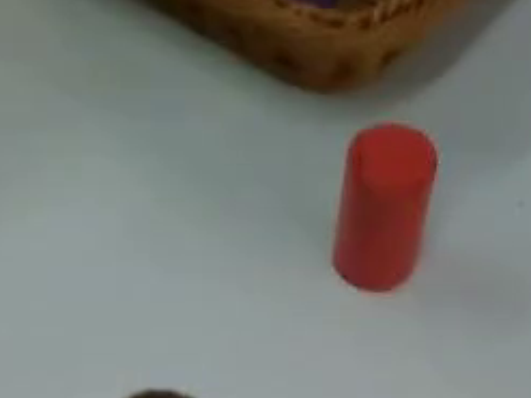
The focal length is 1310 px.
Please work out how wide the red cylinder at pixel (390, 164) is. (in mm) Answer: approx. 27 mm
